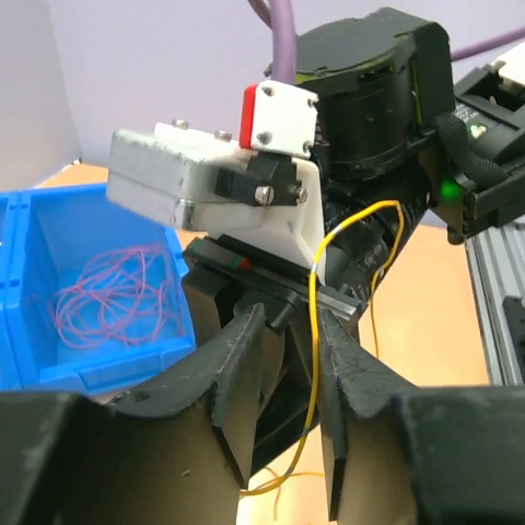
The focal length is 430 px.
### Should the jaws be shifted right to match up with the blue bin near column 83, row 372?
no

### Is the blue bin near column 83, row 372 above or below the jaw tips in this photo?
The blue bin near column 83, row 372 appears below the jaw tips in the photo.

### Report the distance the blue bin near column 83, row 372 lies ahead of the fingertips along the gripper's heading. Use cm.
Along where the gripper points, the separation between its tips and the blue bin near column 83, row 372 is 8.1 cm.

